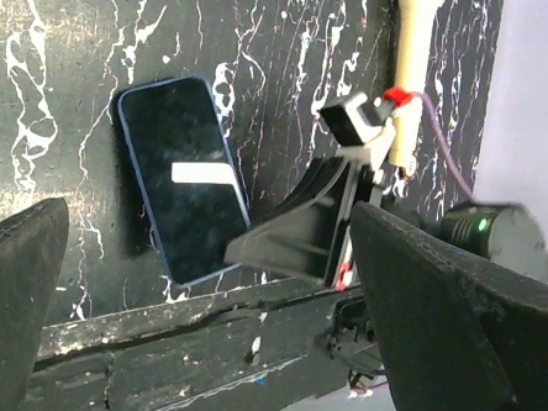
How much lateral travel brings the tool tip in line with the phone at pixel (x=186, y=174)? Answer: 0.018 m to the left
